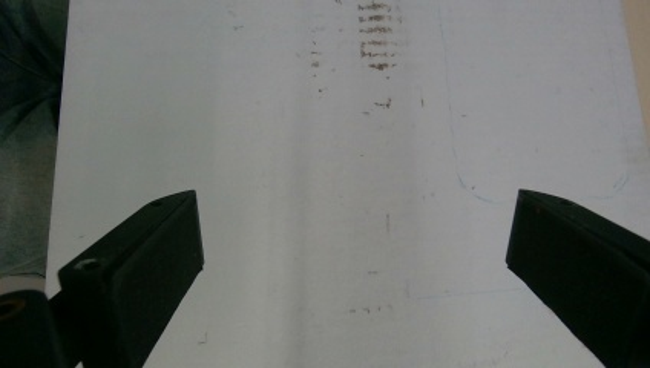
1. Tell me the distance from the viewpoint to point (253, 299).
It's roughly 23.8 cm from the lens.
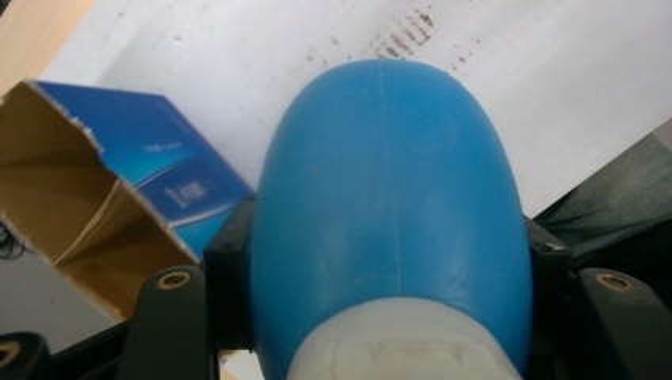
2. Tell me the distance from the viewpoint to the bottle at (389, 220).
It's roughly 6.5 cm from the lens.
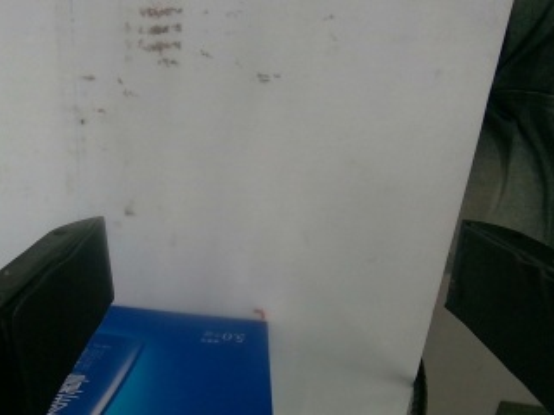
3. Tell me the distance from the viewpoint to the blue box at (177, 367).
It's roughly 24.8 cm from the lens.
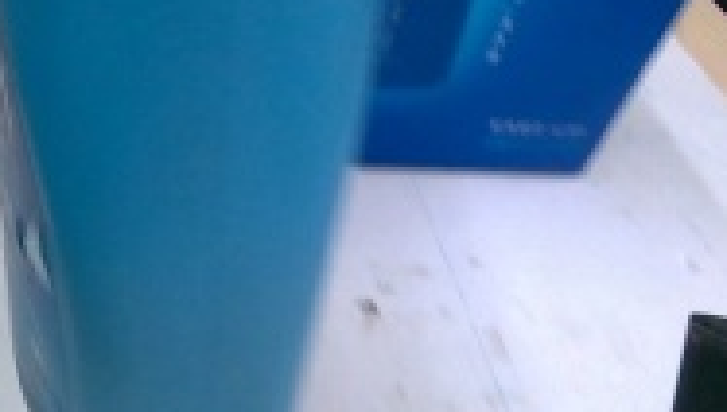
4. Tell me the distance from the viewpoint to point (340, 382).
It's roughly 30.1 cm from the lens.
